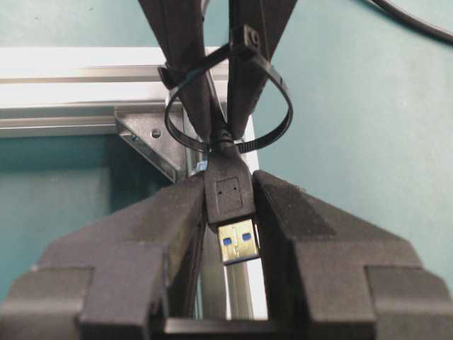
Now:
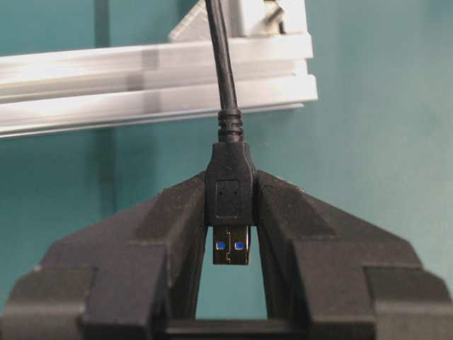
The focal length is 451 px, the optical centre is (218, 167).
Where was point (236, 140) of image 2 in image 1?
moved
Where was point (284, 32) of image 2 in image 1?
out of view
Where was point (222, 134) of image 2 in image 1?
moved
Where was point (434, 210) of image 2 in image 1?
out of view
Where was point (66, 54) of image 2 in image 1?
out of view
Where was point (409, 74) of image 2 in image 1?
out of view
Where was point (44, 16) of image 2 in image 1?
out of view
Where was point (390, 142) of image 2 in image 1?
out of view
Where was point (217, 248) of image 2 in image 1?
moved
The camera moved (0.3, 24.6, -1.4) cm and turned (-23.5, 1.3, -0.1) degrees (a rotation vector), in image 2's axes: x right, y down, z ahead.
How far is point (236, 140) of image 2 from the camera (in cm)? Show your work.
Match in image 1: it moved, so can't triangulate
Depth ≈ 13.6 cm
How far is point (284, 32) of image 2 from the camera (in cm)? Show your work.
Match in image 1: out of view, so can't triangulate
Depth ≈ 19.2 cm
